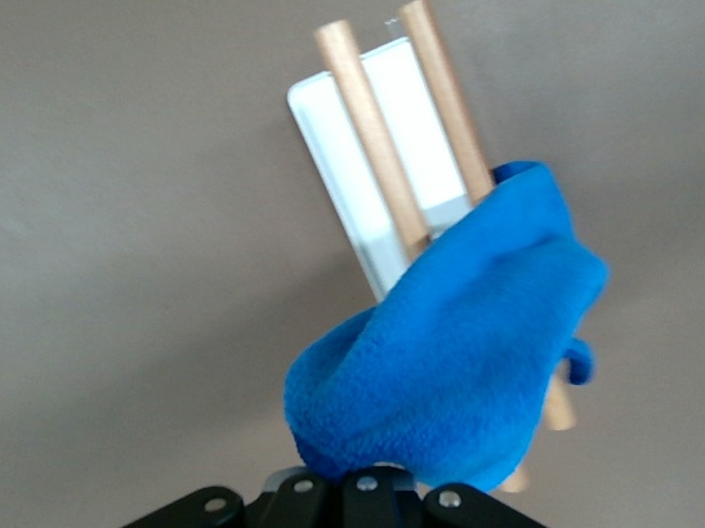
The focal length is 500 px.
### Estimate the distance from the camera to the spot at 629,294. Answer in m. Answer in JSON.
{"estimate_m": 0.366}

### Camera-to-spot at 322,345 range (m)? Answer in JSON.
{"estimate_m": 0.152}

### Calculate the distance from the spot at 676,236 to the spot at 584,182. Answer in m. Answer in JSON.
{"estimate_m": 0.085}

### Find the distance between the spot at 676,236 and the camera. Answer in m. Answer in JSON.
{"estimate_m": 0.357}

### Measure the spot at 629,294 to the spot at 7,332, straight line. Answer in m. Answer in JSON.
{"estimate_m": 0.452}

### Report the point-to-point distance between the spot at 322,345 and the spot at 254,271. Answer in m. Answer in JSON.
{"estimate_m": 0.214}

